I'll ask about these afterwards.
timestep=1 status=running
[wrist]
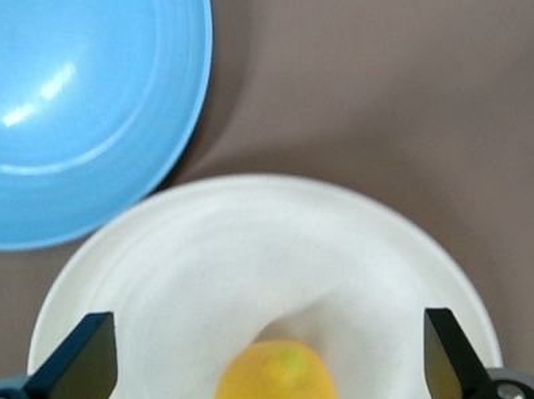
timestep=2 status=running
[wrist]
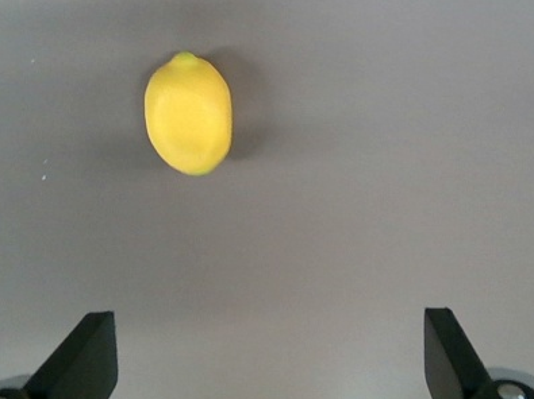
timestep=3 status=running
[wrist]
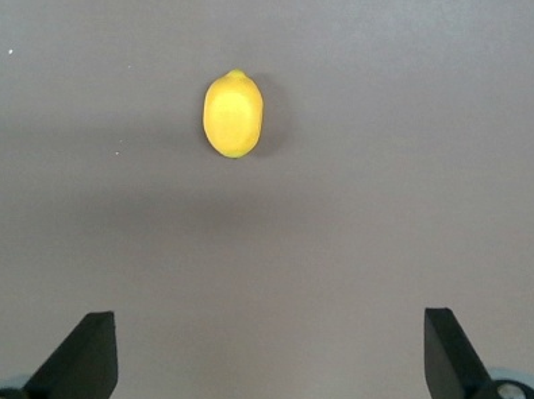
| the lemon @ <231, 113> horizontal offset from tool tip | left 6.0 cm |
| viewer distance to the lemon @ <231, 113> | 53.1 cm |
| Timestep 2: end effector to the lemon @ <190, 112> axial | 20.9 cm |
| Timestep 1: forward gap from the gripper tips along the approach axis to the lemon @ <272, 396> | 4.3 cm |
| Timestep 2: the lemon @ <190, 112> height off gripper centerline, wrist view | up 4.7 cm |
